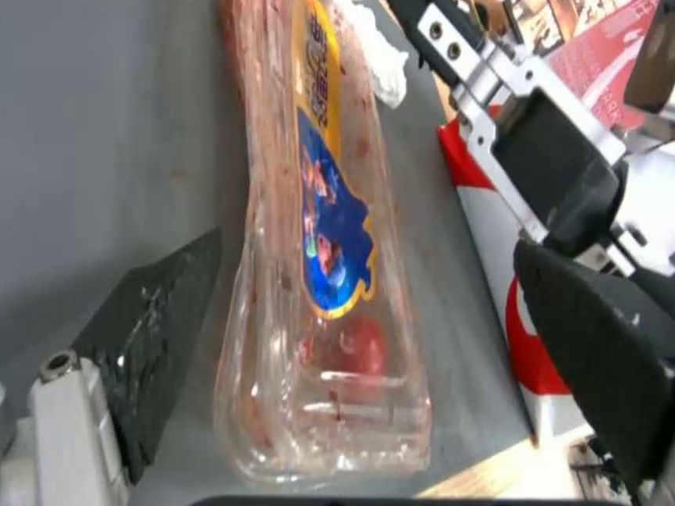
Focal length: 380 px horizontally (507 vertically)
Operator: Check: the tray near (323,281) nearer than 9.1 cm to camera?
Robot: Nope.
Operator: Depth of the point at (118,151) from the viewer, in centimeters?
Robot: Approximately 12.9 cm.
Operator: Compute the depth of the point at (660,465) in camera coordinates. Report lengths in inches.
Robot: That's 3.0 in.
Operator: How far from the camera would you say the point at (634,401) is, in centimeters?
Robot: The point at (634,401) sits about 7.8 cm away.
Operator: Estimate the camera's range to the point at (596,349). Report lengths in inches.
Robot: The camera is 3.5 in from the point at (596,349).
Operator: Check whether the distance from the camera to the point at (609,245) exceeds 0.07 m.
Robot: Yep.
